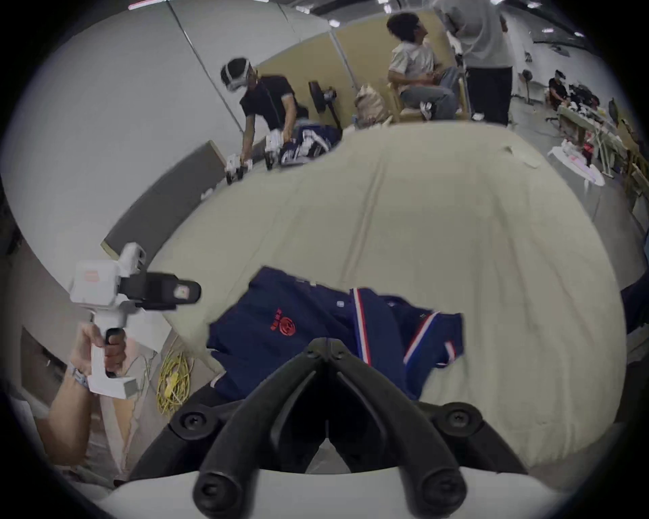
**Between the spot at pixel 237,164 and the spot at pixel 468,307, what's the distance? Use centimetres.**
Roughly 137.8 centimetres

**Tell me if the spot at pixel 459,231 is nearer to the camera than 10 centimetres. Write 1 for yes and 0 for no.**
0

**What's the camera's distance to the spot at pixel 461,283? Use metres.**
Roughly 0.222 metres

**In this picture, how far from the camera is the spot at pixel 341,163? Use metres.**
Roughly 0.626 metres

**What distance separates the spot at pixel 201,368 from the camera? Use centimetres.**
Roughly 83.2 centimetres

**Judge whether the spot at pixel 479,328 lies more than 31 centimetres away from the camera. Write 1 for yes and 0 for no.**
0

